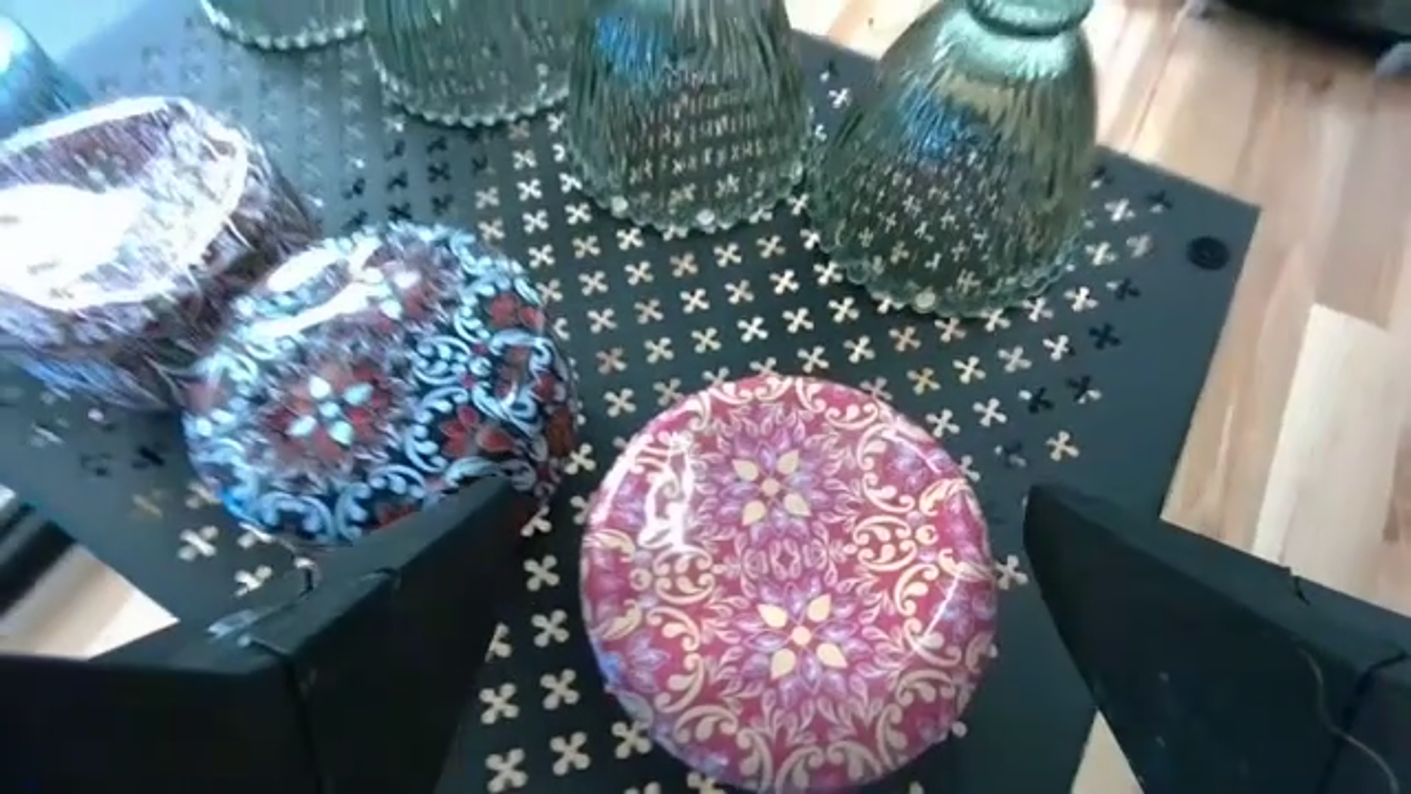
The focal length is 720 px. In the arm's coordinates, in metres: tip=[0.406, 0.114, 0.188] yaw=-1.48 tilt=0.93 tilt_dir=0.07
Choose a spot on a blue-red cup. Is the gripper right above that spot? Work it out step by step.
Blue-red cup: at (364, 398)
Spot straight below the gripper: (776, 530)
Gap right in the picture ~ -0.063 m
Gap up in the picture ~ 0.017 m
Picture right, in the arm's axes = (cos(yaw), sin(yaw)) = (cos(-1.48), sin(-1.48)) = (0.091, -0.996)
Picture up, in the arm's axes = (-sin(yaw), cos(yaw)) = (0.996, 0.091)
Move = gap right * picture right + gap up * picture up = -0.063 * (0.091, -0.996) + 0.017 * (0.996, 0.091) = (0.011, 0.064) m
Goal = tip + move = (0.406, 0.114) + (0.011, 0.064) = (0.417, 0.178) m
Distance to move = sqrt(0.011**2 + 0.064**2) = 0.065 m
Lined up (within 0.02 m)? 0.065 >= 0.02, so no
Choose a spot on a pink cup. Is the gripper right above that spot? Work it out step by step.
Pink cup: at (783, 576)
Spot straight below the gripper: (776, 530)
Gap right in the picture ~ 0.000 m
Gap up in the picture ~ -0.010 m
Picture right, in the arm's axes = (cos(yaw), sin(yaw)) = (cos(-1.48), sin(-1.48)) = (0.091, -0.996)
Picture up, in the arm's axes = (-sin(yaw), cos(yaw)) = (0.996, 0.091)
Move = gap right * picture right + gap up * picture up = 0.000 * (0.091, -0.996) + (-0.010) * (0.996, 0.091) = (-0.010, -0.001) m
Goal = tip + move = (0.406, 0.114) + (-0.010, -0.001) = (0.396, 0.113) m
Distance to move = sqrt((-0.010)**2 + (-0.001)**2) = 0.010 m
Lined up (within 0.02 m)? 0.010 < 0.02, so yes
